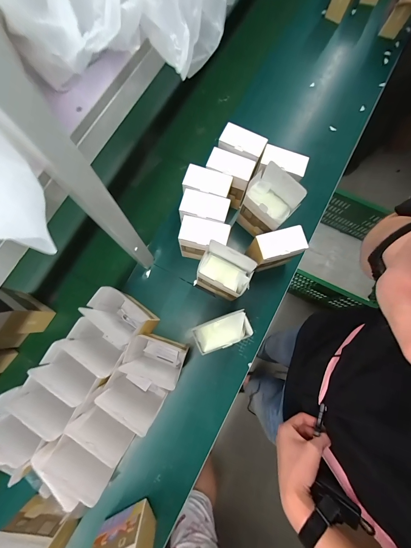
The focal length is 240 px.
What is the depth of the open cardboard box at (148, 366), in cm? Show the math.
Endpoints: (127, 349), (180, 370)
Actual size ≈ 14.2 cm
Size in the image = sqrt((180 - 127)^2 + (370 - 349)^2) = 57 px
Depth = focal length * actual size / size in the image = 240 * 14.2 / 57 = 59.8 cm
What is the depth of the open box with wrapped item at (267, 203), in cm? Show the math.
Endpoints: (289, 174), (243, 228)
Actual size ≈ 19.7 cm
Size in the image = sqrt((289 - 243)^2 + (228 - 174)^2) = 71 px
Depth = focal length * actual size / size in the image = 240 * 19.7 / 71 = 66.6 cm
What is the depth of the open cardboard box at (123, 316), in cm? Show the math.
Endpoints: (96, 291), (150, 333)
Actual size ≈ 17.1 cm
Size in the image = sqrt((150 - 96)^2 + (333 - 291)^2) = 68 px
Depth = focal length * actual size / size in the image = 240 * 17.1 / 68 = 60.4 cm
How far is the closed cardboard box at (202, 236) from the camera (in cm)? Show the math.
Endpoints: (178, 234), (226, 244)
Actual size ≈ 13.6 cm
Size in the image = sqrt((226 - 178)^2 + (244 - 234)^2) = 49 px
Depth = focal length * actual size / size in the image = 240 * 13.6 / 49 = 66.6 cm
